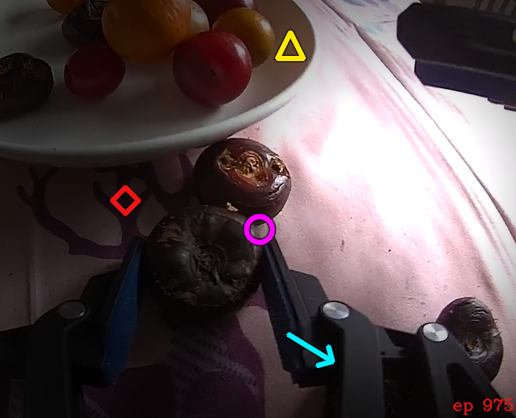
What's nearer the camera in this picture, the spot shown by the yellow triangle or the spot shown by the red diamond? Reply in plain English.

The spot shown by the red diamond is closer to the camera.

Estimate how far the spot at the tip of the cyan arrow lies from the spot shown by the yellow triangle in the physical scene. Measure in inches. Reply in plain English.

Looks like 7.2 inches.

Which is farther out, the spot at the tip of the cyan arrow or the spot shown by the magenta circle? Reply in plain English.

I think the spot shown by the magenta circle.

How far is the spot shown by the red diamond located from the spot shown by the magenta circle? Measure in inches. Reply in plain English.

Close to 2.3 inches.

